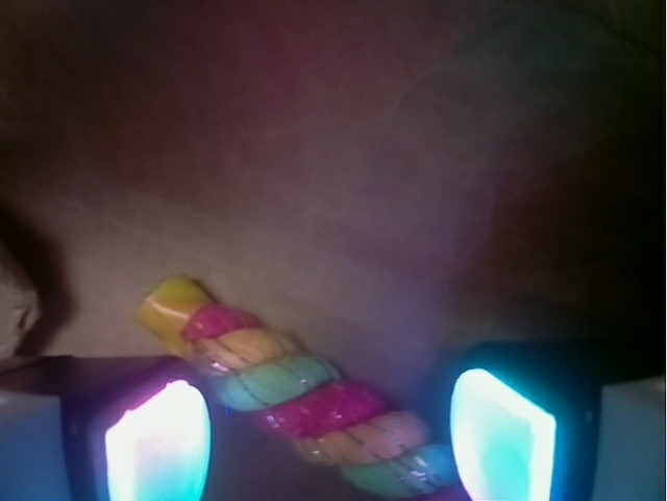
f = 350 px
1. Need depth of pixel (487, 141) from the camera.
88mm
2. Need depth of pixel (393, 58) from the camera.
87mm
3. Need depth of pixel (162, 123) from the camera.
101mm
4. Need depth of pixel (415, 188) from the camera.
93mm
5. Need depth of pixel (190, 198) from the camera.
105mm
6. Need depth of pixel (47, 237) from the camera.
111mm
